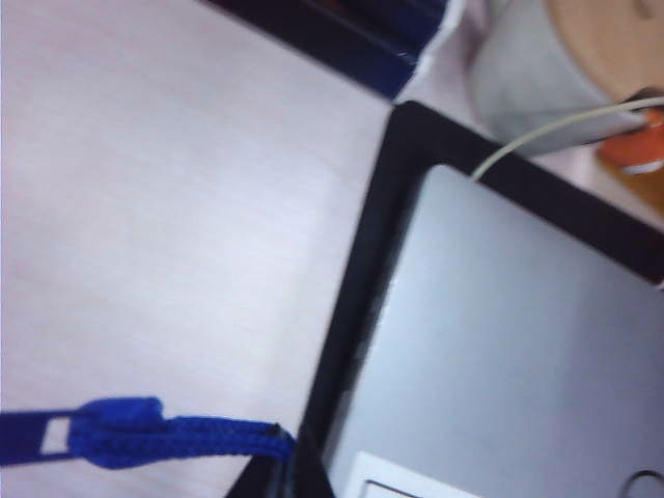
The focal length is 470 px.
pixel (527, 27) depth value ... 0.211 metres.
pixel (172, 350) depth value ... 0.184 metres.
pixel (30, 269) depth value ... 0.171 metres.
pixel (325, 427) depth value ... 0.195 metres.
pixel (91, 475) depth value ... 0.166 metres.
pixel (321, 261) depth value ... 0.215 metres.
